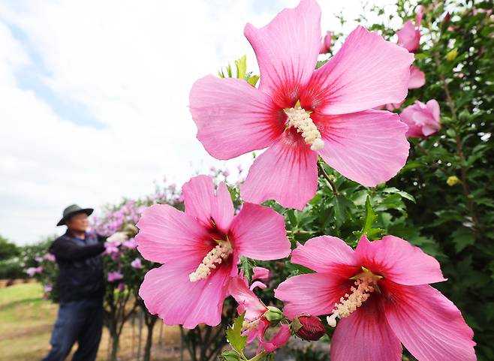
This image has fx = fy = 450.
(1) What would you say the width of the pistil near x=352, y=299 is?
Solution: 0.010 m
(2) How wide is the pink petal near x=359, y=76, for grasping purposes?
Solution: 0.038 m
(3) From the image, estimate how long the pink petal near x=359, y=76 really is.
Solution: 0.063 m
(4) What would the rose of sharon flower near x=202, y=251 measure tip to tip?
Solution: 0.084 m
